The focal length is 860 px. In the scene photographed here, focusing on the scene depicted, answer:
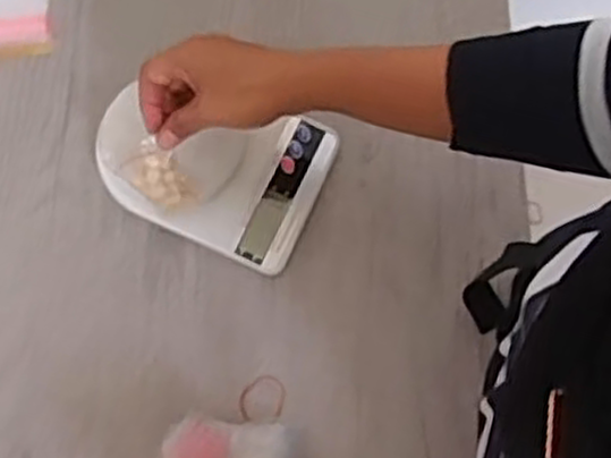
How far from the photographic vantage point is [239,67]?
0.546 m

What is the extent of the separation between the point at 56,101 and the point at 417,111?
1.101 feet

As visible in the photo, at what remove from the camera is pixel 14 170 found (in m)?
0.700

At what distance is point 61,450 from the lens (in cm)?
63.3

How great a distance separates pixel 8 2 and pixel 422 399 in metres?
0.472

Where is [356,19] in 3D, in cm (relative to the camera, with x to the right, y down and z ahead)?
(4.5, -18.6, 75.3)

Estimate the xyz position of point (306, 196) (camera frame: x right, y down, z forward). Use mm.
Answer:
(0, -26, 690)

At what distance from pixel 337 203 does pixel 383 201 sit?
3.8cm

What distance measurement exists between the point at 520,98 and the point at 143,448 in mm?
364

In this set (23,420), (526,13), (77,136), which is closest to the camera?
(23,420)

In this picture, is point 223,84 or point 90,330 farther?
point 90,330

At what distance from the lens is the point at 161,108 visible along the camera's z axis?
1.958 feet

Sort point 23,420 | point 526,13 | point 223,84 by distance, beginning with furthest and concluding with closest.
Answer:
point 526,13
point 23,420
point 223,84

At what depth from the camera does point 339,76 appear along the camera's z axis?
1.750 ft

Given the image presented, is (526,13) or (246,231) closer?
(246,231)

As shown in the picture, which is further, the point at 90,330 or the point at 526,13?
the point at 526,13

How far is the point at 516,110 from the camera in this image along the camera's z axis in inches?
21.06

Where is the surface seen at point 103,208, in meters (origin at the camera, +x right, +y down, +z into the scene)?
(-0.164, -0.017, 0.688)

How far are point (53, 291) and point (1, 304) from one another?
0.140 feet

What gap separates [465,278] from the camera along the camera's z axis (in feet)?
2.246

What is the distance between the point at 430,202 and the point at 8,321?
347 mm

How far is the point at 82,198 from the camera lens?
0.693 meters

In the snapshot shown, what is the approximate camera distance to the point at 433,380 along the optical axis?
0.664 meters
